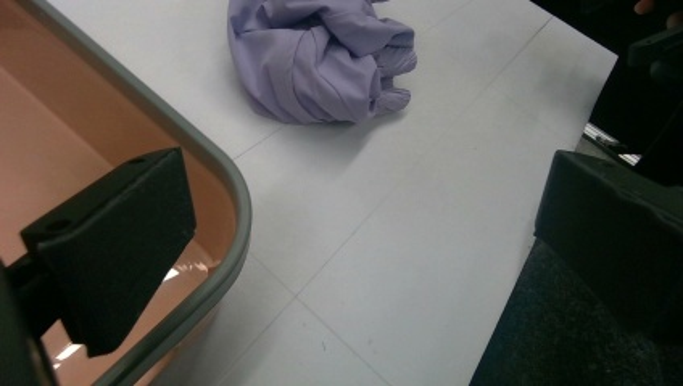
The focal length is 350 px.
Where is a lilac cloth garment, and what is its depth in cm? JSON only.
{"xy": [321, 55], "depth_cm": 23.2}
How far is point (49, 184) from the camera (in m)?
0.193
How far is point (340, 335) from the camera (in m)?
0.195
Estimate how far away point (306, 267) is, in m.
0.210
